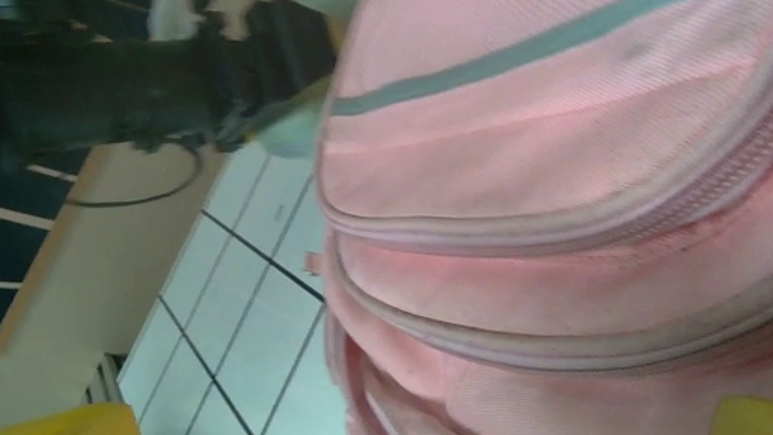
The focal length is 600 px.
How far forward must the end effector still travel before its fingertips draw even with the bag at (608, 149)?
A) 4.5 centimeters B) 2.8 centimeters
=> A) 4.5 centimeters
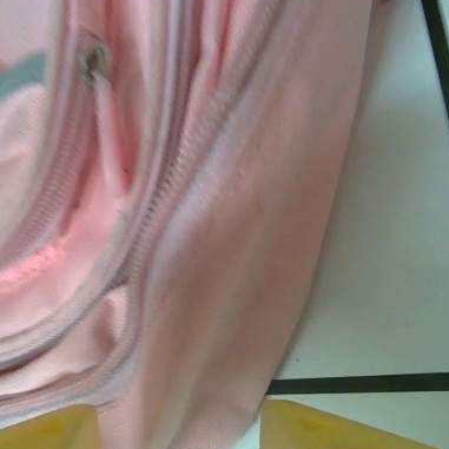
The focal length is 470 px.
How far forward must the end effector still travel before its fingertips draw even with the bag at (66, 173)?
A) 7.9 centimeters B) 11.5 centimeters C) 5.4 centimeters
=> C) 5.4 centimeters
